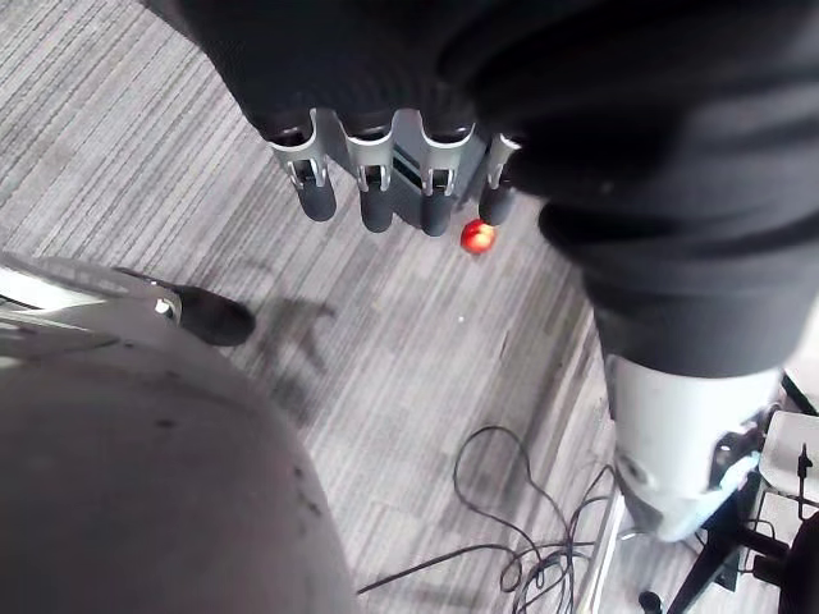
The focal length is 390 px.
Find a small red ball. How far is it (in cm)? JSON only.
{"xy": [477, 238], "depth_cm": 69.3}
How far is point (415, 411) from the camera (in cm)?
68.8
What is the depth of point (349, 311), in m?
0.640
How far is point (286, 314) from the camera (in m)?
0.596
